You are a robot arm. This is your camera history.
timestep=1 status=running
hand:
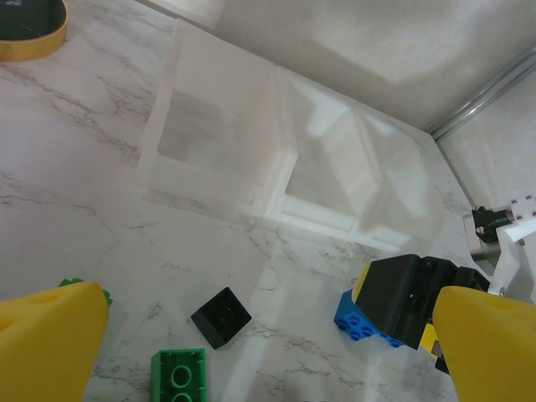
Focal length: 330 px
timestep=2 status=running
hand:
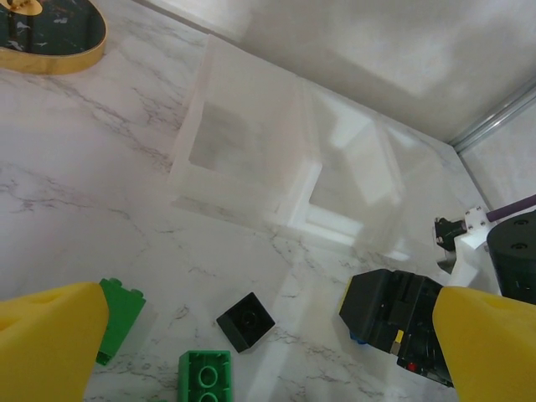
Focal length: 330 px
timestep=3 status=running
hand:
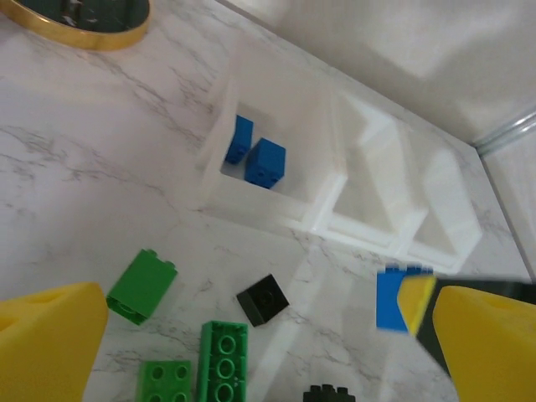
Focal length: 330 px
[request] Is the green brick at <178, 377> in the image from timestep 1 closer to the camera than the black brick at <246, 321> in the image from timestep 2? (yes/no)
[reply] Yes
